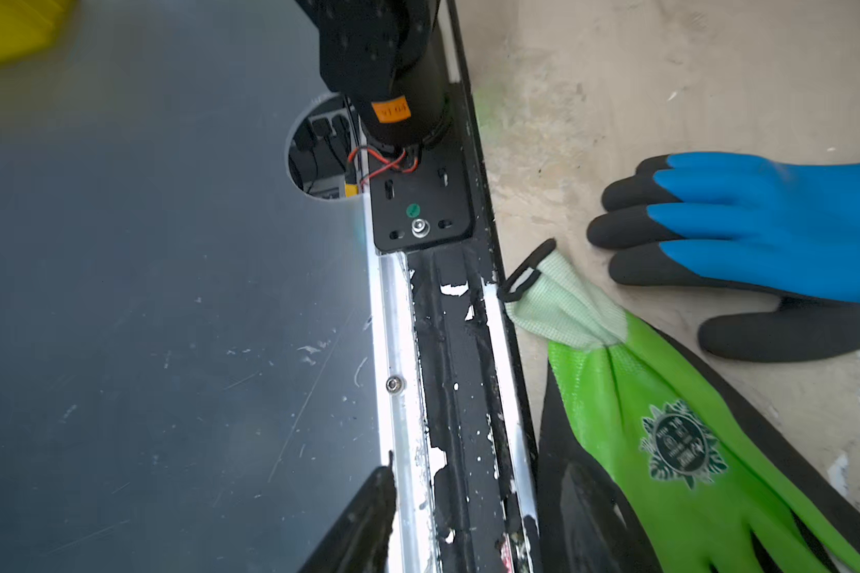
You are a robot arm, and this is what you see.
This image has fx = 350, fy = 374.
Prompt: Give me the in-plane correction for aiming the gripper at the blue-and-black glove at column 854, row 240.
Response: right by 182 mm / up by 32 mm

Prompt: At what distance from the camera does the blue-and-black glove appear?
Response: approximately 167 mm

